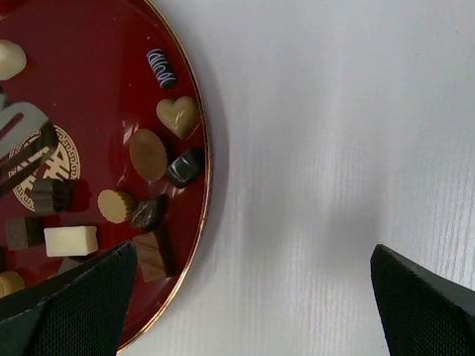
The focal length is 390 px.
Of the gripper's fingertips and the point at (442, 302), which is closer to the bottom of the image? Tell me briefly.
The point at (442, 302) is closer to the bottom edge than the gripper's fingertips.
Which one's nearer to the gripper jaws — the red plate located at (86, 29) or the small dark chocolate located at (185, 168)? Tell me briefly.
The small dark chocolate is nearest.
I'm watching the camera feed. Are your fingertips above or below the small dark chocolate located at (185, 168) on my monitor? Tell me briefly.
In the photo, the fingertips are below the small dark chocolate located at (185, 168).
